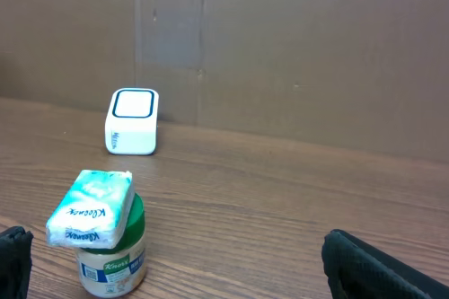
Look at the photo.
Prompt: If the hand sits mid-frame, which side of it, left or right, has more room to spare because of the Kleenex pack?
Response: right

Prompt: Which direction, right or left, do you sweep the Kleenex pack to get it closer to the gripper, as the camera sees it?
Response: right

